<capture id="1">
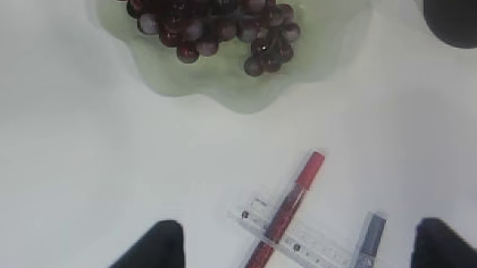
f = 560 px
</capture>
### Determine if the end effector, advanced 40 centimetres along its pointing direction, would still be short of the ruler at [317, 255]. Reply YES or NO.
NO

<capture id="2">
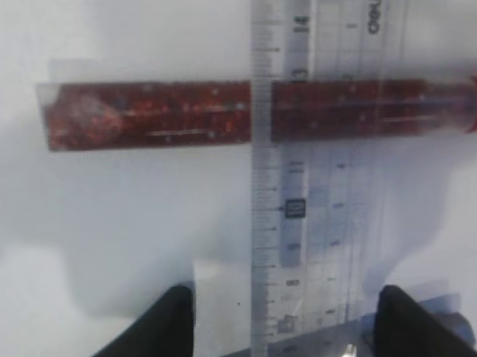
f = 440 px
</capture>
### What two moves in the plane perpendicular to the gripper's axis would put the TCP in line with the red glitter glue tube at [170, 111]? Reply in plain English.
2.5 centimetres left and 5.7 centimetres up in the tool frame.

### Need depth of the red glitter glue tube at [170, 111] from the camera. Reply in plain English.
About 9.4 centimetres from the camera.

